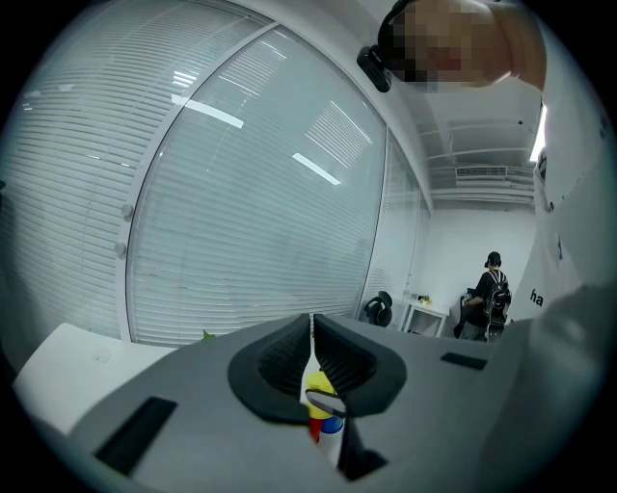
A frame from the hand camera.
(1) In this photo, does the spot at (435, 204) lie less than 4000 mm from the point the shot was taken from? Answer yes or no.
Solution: Yes.
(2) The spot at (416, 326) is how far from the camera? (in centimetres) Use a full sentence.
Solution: The camera sees the spot at (416, 326) at a depth of 204.9 cm.
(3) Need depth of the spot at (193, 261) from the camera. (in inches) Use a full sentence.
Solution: Along the camera's viewing axis, the spot at (193, 261) is 13.8 in out.
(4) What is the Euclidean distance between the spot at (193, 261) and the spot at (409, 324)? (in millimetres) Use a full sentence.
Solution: The straight-line distance between the spot at (193, 261) and the spot at (409, 324) is 2556 mm.
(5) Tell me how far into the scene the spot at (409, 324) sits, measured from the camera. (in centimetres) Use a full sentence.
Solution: Measured from the camera, the spot at (409, 324) is 174.3 cm away.
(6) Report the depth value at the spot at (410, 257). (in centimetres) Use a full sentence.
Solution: The spot at (410, 257) is at a depth of 143.1 cm.
